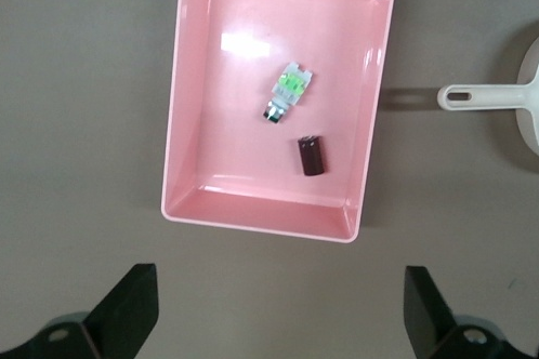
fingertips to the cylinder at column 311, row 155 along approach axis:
0.41 metres.
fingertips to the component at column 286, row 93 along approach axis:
0.39 metres.
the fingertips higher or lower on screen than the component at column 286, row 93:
Lower.
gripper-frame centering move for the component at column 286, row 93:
Left 0.02 metres; up 0.08 metres.
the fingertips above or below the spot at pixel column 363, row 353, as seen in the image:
Above.
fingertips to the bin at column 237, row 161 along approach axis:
0.43 metres.
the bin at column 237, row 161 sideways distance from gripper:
Left 0.09 metres.
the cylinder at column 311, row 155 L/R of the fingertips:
Right.
